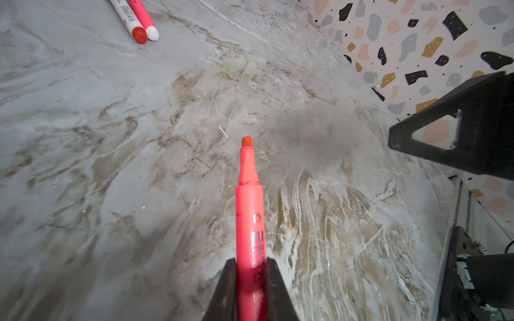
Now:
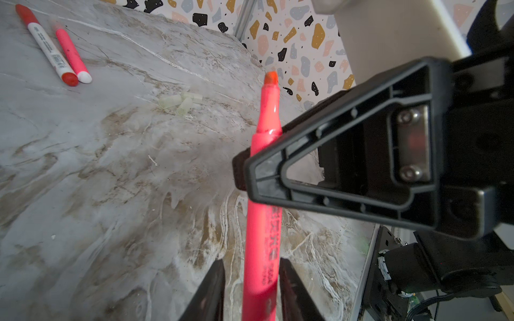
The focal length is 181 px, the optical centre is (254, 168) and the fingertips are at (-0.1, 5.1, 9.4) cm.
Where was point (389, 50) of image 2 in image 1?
out of view
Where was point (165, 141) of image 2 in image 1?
[232, 110]
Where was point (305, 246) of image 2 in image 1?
[378, 241]
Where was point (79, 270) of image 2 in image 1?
[169, 245]
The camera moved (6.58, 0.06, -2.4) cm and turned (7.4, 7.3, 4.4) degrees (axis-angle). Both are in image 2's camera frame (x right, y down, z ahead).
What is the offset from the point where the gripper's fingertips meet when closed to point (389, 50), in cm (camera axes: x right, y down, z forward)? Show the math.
Same point in image 1: out of view, so can't triangulate
Depth by eye ≈ 9.5 cm
Right of the camera ≈ 7.1 cm
Down from the camera ≈ -5.8 cm
From the fingertips = (right, down, depth) - fingertips = (7.1, -5.8, 9.5) - (-0.1, 5.1, 9.4) = (7.2, -10.9, 0.1) cm
Between the fingers? no
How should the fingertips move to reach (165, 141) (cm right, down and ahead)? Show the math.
Same point in image 1: (232, 110)
Lens distortion: small
With the camera's turn undone = (232, 110) rotated by (-7.4, -7.3, -4.4) degrees = (206, 136)
Shift in x = 206 - 165 = 41 px
Pixels from centre = 206 - 254 = -48 px
Depth = (focal length × move right - pixels from centre × move ahead) / shift = (181 × 6.58 - (-48) × (-2.4)) / 41 = (1190.98 - 115.2) / 41 = 1075.78 / 41 = 26.2 cm
Right of the camera ≈ -12.9 cm
Down from the camera ≈ -3.7 cm
From the fingertips = (right, down, depth) - fingertips = (-12.9, -3.7, 26.2) - (-0.1, 5.1, 9.4) = (-12.8, -8.8, 16.8) cm
Between the fingers? no
